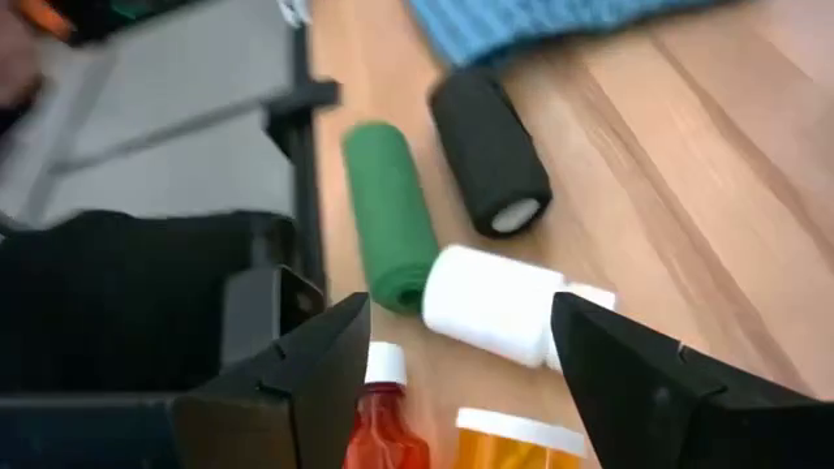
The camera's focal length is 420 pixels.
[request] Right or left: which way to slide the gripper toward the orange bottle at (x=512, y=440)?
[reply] right
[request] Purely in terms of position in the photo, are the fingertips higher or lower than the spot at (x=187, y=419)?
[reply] higher
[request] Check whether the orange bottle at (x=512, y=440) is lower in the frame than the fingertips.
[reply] yes
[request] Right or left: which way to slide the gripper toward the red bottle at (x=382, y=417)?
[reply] left
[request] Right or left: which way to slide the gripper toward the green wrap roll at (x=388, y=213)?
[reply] left
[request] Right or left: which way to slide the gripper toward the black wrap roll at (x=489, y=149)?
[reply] right
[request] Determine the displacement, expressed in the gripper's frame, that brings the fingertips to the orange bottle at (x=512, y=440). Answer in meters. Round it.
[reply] right 0.02 meters, down 0.05 meters and forward 0.01 meters
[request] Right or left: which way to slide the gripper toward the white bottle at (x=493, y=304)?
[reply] right
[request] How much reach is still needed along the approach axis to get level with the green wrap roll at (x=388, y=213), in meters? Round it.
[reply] 0.09 meters
